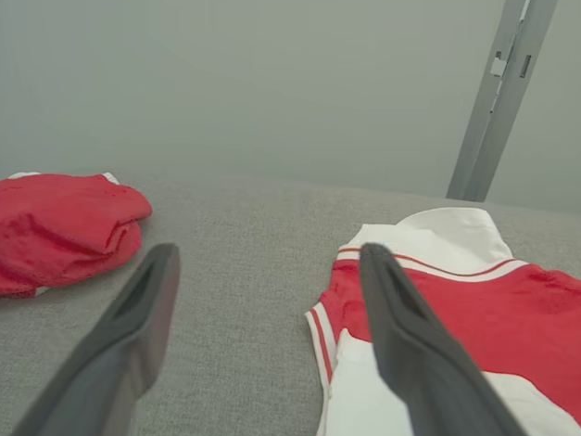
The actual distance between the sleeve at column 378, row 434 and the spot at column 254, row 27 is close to 666 mm.
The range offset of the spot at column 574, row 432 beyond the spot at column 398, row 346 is 158 mm.
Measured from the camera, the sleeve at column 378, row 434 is 227 mm away.
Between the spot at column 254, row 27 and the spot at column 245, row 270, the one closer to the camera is the spot at column 245, row 270.
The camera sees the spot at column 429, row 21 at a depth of 732 mm.
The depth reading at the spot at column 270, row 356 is 281 mm.
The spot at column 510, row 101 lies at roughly 787 mm from the camera.
